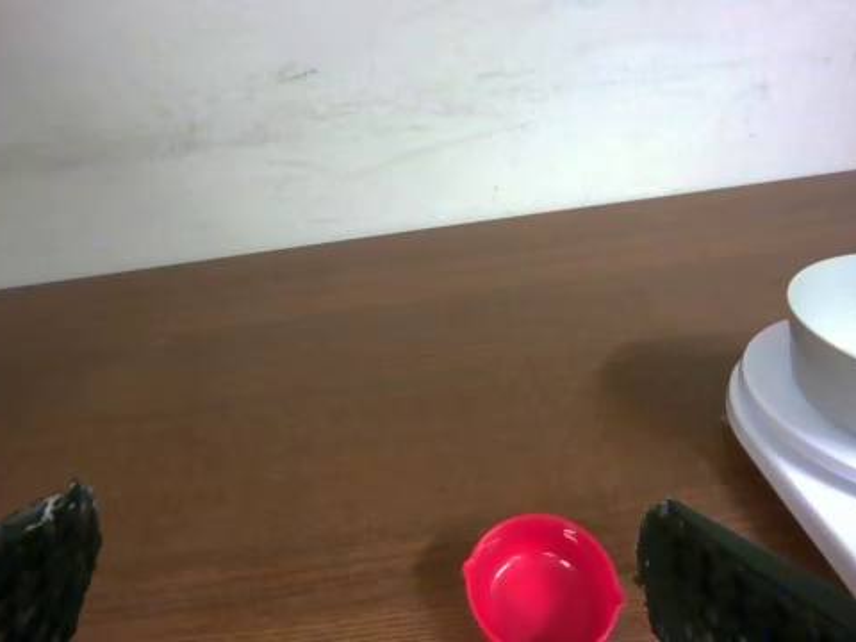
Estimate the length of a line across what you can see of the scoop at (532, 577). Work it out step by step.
Actual size ≈ 5.9 cm
Edge pixels: (466, 577), (616, 577)
Size in pixels = 616 - 466 = 150 px
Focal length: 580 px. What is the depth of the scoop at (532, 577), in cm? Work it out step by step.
Depth = focal length · actual size / size in pixels = 580 · 5.9 / 150 = 22.8 cm
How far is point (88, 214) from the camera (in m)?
0.603
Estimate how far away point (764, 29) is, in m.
0.536
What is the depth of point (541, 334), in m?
0.427
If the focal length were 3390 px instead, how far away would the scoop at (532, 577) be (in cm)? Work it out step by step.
Depth = focal length · actual size / size in pixels = 3390 · 5.9 / 150 = 133.3 cm
